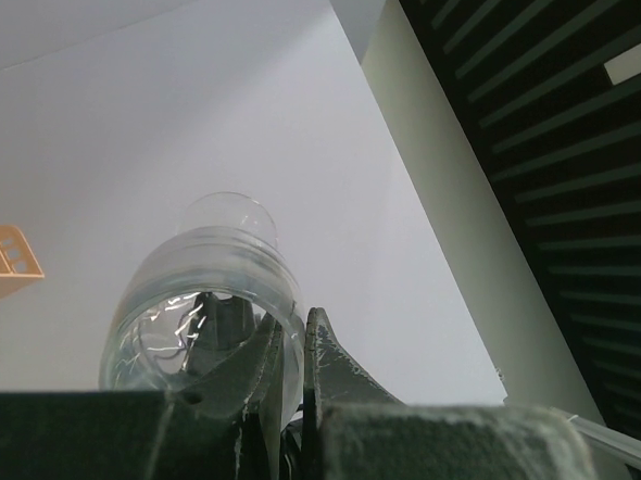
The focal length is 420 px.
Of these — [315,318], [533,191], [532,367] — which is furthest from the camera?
[532,367]

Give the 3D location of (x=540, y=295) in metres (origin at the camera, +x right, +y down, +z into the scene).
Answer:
(1.246, 0.317, 2.371)

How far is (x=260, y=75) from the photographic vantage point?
815mm

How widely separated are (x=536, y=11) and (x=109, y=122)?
1713mm

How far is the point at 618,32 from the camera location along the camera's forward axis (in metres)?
1.472

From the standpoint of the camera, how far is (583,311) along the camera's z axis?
7.291ft

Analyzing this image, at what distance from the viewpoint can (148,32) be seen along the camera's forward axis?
2.551 ft

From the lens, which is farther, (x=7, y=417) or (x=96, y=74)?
(x=96, y=74)

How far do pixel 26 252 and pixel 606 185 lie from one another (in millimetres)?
2029

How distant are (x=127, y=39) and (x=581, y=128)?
5.783ft

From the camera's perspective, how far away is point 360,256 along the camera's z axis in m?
0.849

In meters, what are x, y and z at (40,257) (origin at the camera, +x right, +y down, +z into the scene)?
(-0.476, 0.031, 0.713)

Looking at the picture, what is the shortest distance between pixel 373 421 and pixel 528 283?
261.4 cm

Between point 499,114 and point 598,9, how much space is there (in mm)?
655

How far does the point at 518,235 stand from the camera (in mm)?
2382

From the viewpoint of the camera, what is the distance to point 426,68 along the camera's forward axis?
7.633ft

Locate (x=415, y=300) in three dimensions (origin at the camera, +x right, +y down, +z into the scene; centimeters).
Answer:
(19.6, 12.5, 87.1)

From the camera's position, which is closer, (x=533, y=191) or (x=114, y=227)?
(x=114, y=227)

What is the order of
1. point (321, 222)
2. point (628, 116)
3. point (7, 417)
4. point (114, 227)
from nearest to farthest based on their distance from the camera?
point (7, 417) < point (114, 227) < point (321, 222) < point (628, 116)

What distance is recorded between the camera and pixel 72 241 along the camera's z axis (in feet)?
2.385

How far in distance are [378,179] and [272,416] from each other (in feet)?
2.639

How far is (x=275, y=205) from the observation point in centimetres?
81.2

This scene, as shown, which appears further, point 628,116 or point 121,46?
point 628,116
